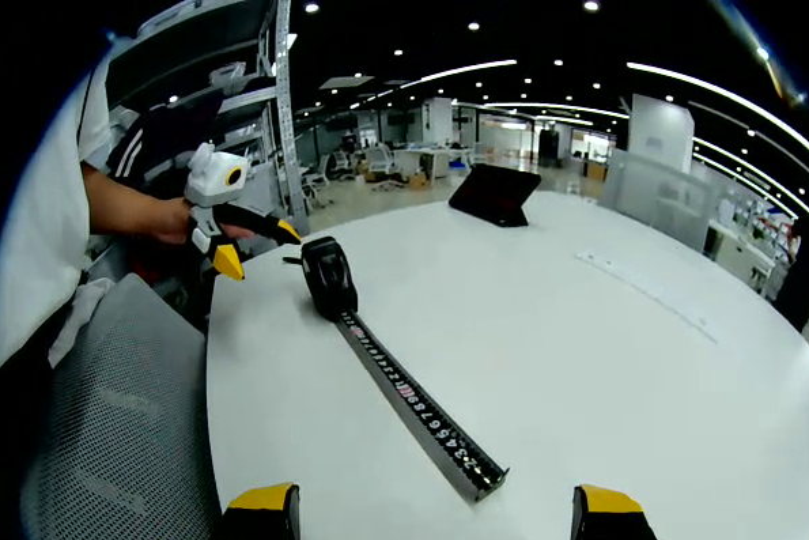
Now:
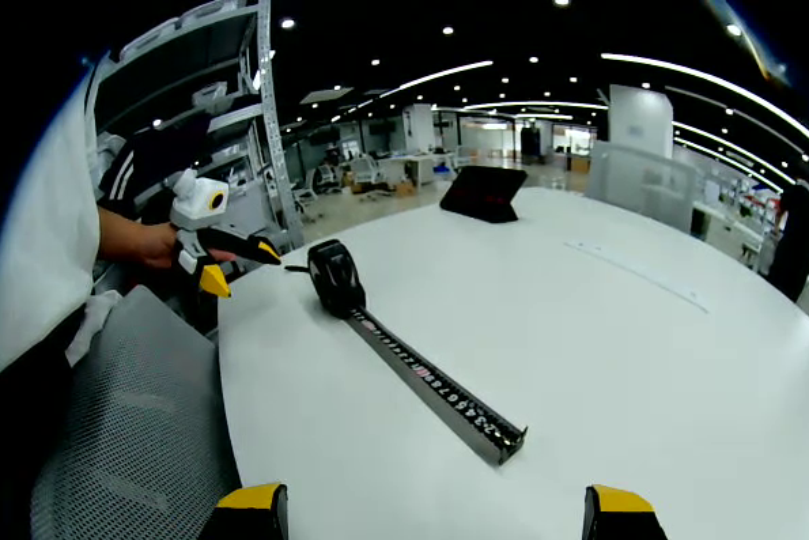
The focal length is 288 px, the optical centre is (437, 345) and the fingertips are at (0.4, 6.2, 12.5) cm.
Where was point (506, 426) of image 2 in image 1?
[488, 462]
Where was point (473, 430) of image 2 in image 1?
[452, 463]
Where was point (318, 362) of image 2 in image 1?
[303, 368]
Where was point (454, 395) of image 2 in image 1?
[437, 421]
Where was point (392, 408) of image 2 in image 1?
[371, 428]
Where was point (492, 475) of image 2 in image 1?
[469, 511]
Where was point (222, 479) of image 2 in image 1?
[199, 484]
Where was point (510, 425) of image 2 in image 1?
[492, 461]
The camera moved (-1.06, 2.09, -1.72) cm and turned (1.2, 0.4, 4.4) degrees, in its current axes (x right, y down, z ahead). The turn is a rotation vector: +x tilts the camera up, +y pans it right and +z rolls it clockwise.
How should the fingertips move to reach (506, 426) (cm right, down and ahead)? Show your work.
Match in image 1: (488, 462)
Lens distortion: too large to triangulate
Depth by eye ~ 19.1 cm
Right of the camera ~ 4.9 cm
Down from the camera ~ 5.6 cm
From the fingertips = (right, down, depth) - fingertips = (4.9, 5.6, 19.1) - (0.4, 6.2, 12.5) = (4.5, -0.6, 6.6) cm
Between the fingers? no
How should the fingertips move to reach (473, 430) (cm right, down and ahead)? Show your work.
Match in image 1: (452, 463)
Lens distortion: too large to triangulate
Depth by eye ~ 19.3 cm
Right of the camera ~ 2.5 cm
Down from the camera ~ 5.9 cm
From the fingertips = (right, down, depth) - fingertips = (2.5, 5.9, 19.3) - (0.4, 6.2, 12.5) = (2.1, -0.3, 6.8) cm
Between the fingers? no
